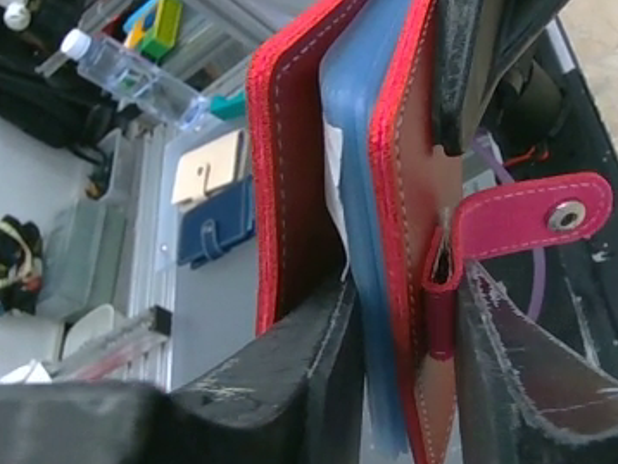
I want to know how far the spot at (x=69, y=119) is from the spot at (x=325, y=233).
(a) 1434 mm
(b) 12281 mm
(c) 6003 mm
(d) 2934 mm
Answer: (d)
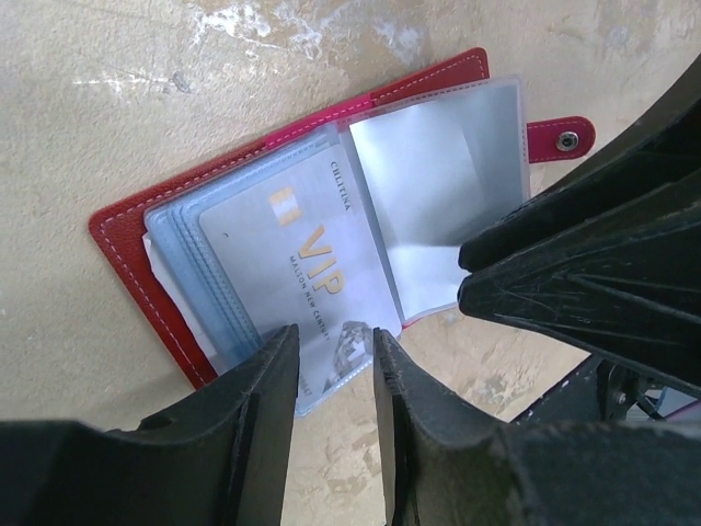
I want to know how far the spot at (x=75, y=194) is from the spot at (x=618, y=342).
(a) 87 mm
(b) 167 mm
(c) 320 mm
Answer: (b)
